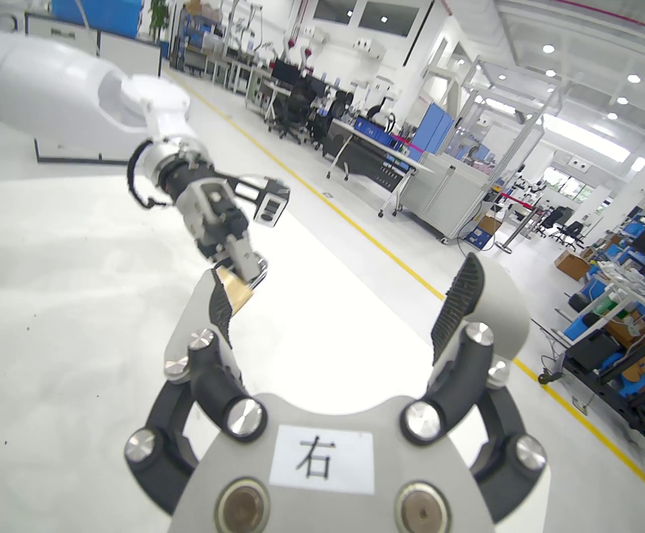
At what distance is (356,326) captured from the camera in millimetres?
455

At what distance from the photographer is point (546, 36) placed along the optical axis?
12.054 ft

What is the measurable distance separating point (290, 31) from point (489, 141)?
538.4cm

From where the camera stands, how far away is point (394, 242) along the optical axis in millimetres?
2627

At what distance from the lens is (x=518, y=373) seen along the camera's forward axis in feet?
5.190

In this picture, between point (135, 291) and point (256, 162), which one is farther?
point (256, 162)

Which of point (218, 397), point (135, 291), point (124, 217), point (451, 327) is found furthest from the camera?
point (124, 217)

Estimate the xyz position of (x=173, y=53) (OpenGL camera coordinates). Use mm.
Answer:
(-2867, 3935, -4453)

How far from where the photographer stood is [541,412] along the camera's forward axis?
1365 mm

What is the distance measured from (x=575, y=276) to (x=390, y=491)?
5713 millimetres

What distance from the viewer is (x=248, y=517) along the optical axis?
44 mm

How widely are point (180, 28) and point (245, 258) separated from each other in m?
6.314

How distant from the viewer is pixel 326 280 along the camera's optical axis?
53.0cm

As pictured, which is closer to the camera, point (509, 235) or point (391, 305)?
point (391, 305)

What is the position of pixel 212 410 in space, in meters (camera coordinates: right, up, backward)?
(-0.029, -0.042, -0.064)

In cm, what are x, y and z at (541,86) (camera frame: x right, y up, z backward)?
(273.1, 206.6, -272.9)

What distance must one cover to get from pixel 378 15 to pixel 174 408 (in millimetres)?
7639

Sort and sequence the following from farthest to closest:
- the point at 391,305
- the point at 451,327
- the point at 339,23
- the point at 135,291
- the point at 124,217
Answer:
the point at 339,23 > the point at 391,305 > the point at 124,217 > the point at 135,291 > the point at 451,327

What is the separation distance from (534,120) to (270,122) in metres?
4.125

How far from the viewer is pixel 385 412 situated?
60 millimetres

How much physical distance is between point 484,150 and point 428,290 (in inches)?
89.92

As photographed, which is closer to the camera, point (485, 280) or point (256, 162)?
point (485, 280)

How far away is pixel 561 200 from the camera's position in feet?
15.321
